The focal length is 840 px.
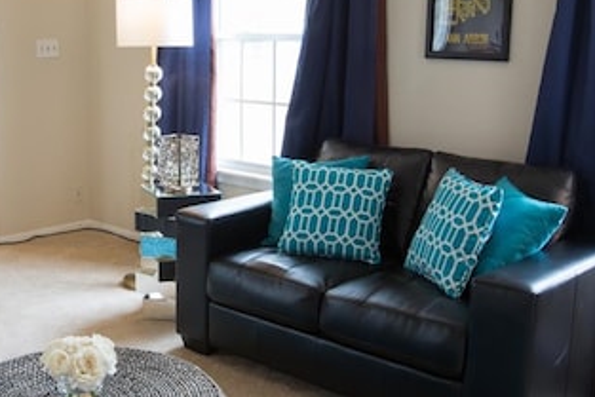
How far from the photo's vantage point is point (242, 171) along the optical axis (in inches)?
183

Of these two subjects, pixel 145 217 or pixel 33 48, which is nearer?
pixel 145 217

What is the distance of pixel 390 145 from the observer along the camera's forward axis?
3893 millimetres

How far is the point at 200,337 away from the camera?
3454mm

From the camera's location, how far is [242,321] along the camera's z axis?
3.27m

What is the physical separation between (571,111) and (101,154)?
313cm

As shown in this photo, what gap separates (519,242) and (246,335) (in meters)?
1.07

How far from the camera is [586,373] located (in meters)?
2.96

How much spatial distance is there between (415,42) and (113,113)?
7.36 feet

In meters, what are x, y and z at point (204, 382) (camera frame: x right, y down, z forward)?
(-0.26, 0.51, 2.32)

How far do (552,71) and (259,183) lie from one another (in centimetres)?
176

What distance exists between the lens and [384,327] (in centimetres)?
285

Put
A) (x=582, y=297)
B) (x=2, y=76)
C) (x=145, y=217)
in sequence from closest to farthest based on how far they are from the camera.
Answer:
1. (x=582, y=297)
2. (x=145, y=217)
3. (x=2, y=76)

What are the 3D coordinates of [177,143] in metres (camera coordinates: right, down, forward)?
(-0.61, -0.28, 4.20)

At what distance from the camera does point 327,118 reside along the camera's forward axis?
395cm

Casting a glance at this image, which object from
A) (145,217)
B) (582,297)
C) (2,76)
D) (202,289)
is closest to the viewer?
(582,297)

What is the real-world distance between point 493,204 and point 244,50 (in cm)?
209

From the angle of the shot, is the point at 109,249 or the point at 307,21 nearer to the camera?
the point at 307,21

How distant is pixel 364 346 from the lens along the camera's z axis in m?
2.92

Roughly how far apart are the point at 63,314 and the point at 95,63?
6.58 feet

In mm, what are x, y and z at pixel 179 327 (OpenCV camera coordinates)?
(-501, 546, 3541)

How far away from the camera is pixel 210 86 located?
178 inches

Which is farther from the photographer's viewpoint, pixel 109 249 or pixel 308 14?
pixel 109 249
